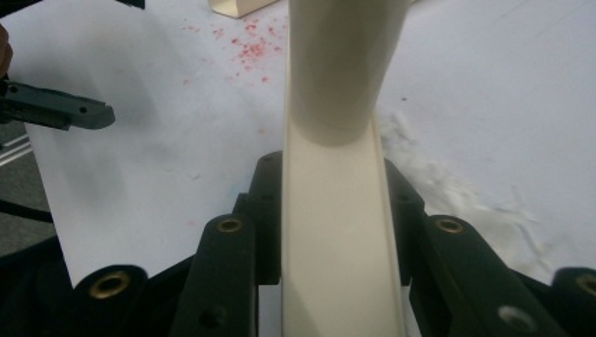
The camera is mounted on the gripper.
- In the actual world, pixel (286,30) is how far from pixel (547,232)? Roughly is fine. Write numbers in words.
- nine inches
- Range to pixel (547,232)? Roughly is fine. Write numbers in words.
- six inches
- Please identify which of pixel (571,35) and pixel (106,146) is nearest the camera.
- pixel (106,146)
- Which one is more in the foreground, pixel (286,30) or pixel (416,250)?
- pixel (416,250)
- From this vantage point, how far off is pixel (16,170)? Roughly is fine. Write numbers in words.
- thirty-eight inches
